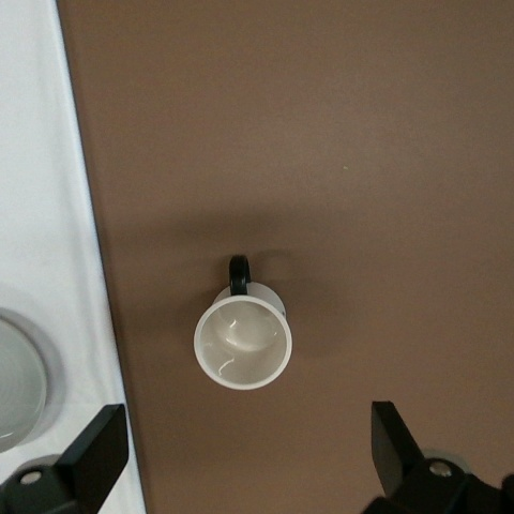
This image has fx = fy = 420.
1. What's the move from fingertips to the handle at (239, 268), per gripper axis?
The handle at (239, 268) is 26mm to the left, 18mm up and 276mm forward.
2. The cup at (242, 339) on the left side of the tool?
Yes
3. From the tips of the fingers, how far forward along the approach axis is the cup at (242, 339)?
That'd be 319mm.
